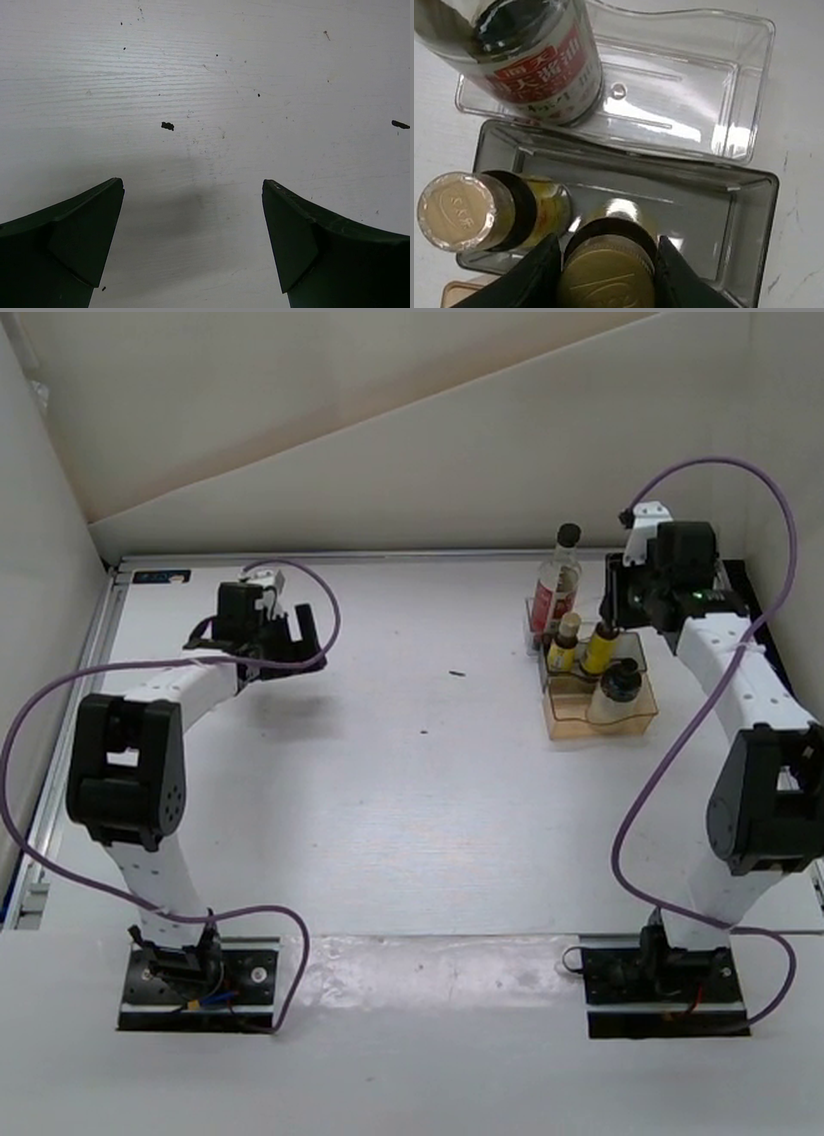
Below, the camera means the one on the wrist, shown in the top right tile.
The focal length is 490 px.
**What's the depth to the surface at (798, 229)?**
about 316mm

**depth from camera for the surface at (538, 215)**
about 220mm

**Judging by depth only, is the surface at (616, 17) nearer to the viewer than the gold-capped amber bottle at (606, 290)? (Y/N)**
N

